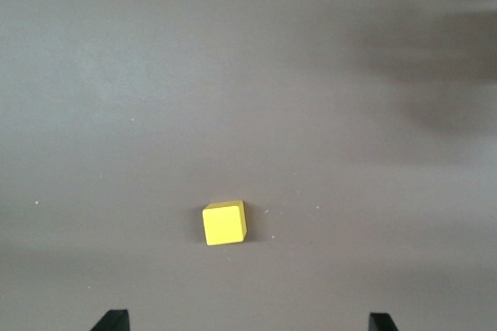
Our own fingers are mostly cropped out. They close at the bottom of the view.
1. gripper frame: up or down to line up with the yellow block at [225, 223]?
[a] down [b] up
[a]
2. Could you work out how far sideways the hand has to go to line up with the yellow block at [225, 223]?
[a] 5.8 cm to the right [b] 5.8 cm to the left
[b]
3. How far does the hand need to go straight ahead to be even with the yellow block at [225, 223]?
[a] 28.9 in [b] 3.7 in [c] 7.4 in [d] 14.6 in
[d]
